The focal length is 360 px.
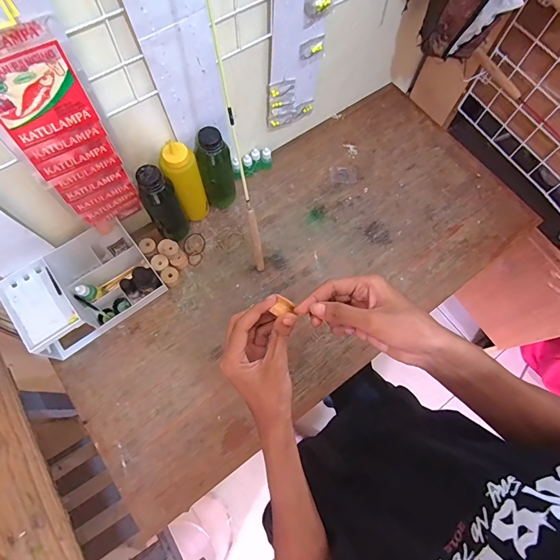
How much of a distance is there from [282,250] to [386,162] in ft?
1.08

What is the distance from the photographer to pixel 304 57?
0.62 metres

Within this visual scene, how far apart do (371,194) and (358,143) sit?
5.41 inches

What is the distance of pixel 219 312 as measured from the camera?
706mm

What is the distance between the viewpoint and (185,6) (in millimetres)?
442

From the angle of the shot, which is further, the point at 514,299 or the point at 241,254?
the point at 514,299

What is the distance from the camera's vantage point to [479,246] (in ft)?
2.56

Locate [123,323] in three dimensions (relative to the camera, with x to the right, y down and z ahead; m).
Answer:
(-0.298, 0.083, 0.692)

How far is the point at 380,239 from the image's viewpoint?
777 mm

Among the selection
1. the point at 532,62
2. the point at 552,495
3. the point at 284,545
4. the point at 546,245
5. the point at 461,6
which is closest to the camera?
the point at 552,495

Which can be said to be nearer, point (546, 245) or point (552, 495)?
point (552, 495)

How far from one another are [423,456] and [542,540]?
156 mm

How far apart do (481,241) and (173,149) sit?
65.1cm

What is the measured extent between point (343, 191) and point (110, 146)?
1.572 ft

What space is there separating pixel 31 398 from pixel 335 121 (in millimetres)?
862

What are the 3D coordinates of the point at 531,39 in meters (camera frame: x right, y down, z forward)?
(0.469, -0.448, 0.678)

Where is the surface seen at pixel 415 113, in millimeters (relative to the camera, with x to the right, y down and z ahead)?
(330, -406, 885)

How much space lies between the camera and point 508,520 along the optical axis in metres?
0.25

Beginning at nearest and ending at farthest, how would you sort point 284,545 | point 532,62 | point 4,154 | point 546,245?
point 284,545
point 4,154
point 532,62
point 546,245

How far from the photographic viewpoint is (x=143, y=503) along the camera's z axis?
0.58 metres

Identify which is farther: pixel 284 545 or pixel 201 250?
pixel 201 250

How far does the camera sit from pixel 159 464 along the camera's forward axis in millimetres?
612

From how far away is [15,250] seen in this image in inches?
22.49
